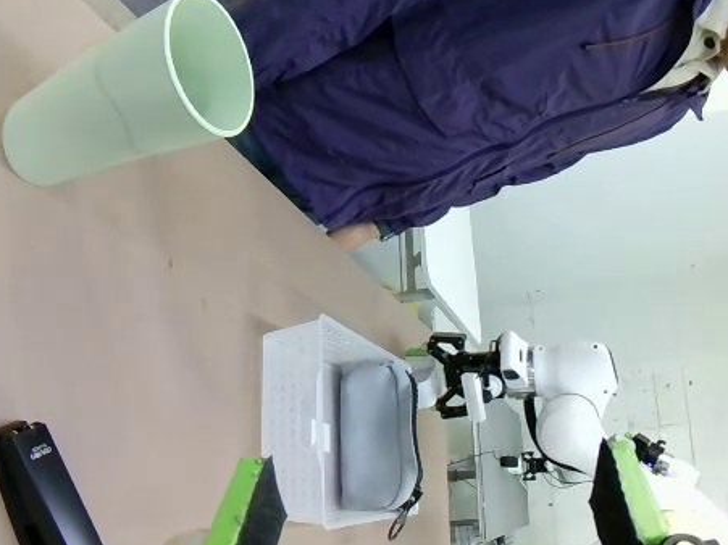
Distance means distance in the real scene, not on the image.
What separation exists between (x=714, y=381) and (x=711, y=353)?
174 mm

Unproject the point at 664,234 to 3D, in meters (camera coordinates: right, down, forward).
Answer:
(1.719, -0.226, 3.054)

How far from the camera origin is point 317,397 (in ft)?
1.815

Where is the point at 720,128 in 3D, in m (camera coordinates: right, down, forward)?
(1.609, -0.668, 2.258)

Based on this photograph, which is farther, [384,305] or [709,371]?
[709,371]

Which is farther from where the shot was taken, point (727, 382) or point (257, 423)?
point (727, 382)

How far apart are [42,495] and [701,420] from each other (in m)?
3.550

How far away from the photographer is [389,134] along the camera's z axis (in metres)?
0.685

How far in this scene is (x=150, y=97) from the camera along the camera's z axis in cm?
28.3

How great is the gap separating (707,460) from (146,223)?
11.285 ft

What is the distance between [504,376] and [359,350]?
0.275 metres

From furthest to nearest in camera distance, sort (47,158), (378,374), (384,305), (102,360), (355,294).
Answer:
(384,305) → (355,294) → (378,374) → (102,360) → (47,158)

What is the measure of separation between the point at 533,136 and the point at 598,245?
2.819 metres

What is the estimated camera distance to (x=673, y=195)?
2.753m

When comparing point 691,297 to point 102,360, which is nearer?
point 102,360

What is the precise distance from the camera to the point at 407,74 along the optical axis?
618 millimetres

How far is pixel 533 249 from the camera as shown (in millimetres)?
3376

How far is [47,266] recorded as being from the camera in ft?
1.190

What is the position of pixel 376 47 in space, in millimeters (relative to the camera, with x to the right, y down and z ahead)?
(13, -253, 625)

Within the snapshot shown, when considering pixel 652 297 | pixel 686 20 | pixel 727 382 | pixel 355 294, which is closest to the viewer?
pixel 686 20

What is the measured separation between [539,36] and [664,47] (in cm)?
15.6

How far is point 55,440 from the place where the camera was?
34.3cm

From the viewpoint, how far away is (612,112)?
0.659 metres
